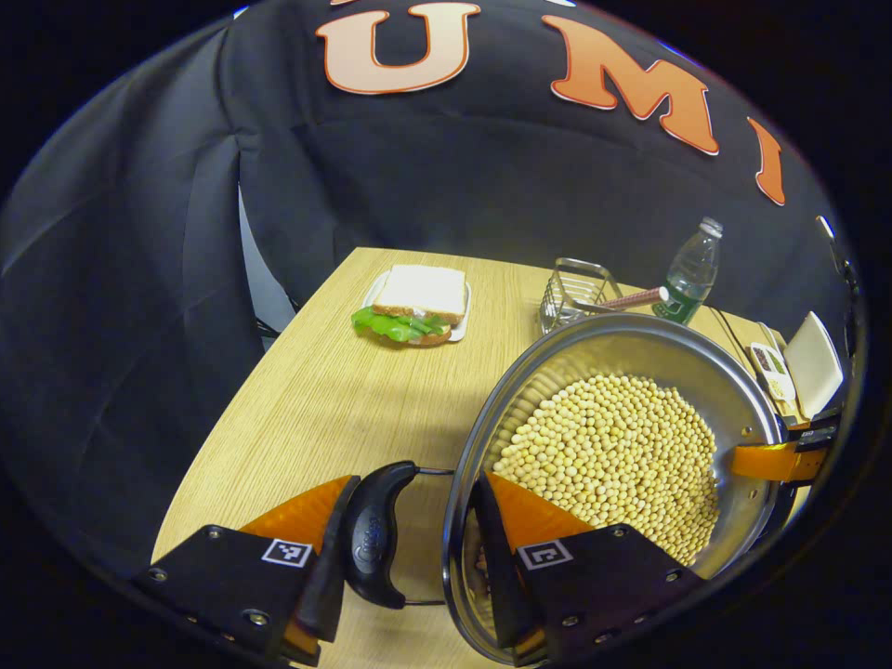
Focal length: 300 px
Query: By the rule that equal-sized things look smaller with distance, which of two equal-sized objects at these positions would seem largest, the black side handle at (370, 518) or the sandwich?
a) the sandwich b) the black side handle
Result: b) the black side handle
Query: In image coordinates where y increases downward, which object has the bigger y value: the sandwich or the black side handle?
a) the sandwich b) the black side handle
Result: b) the black side handle
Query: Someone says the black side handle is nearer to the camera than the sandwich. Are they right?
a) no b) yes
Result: b) yes
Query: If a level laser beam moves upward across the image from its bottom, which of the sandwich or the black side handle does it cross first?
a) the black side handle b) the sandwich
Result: a) the black side handle
